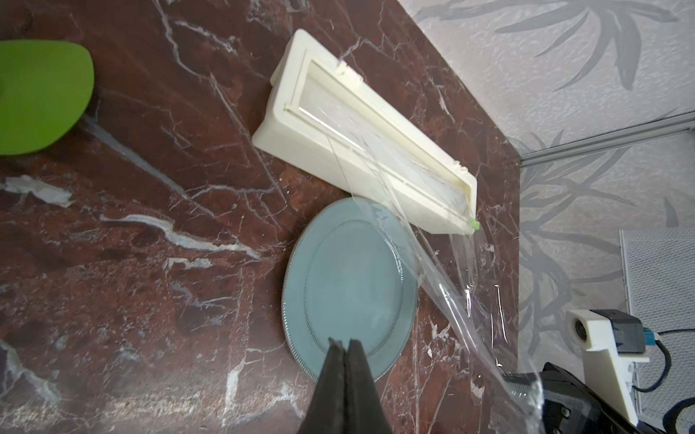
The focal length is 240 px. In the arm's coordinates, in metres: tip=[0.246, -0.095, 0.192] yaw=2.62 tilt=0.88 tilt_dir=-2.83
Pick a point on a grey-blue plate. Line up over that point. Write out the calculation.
Grey-blue plate: pixel (351, 282)
Going straight down, the gripper lands at: (227, 294)
Gap right in the image ≈ 0.144 m
Gap up in the image ≈ 0.000 m
Image right, in the arm's axes = (cos(yaw), sin(yaw)) = (cos(2.62), sin(2.62)) = (-0.867, 0.498)
Image up, in the arm's axes = (-sin(yaw), cos(yaw)) = (-0.498, -0.867)
Move = gap right × image right + gap up × image up = 0.144 × (-0.867, 0.498) + 0.000 × (-0.498, -0.867) = (-0.125, 0.072) m
Goal = tip + move = (0.246, -0.095) + (-0.125, 0.072) = (0.121, -0.023) m
Length of the move = √((-0.125)² + 0.072²) = 0.144 m
Lined up before the move (within 0.02 m)? 0.144 ≥ 0.02, so no
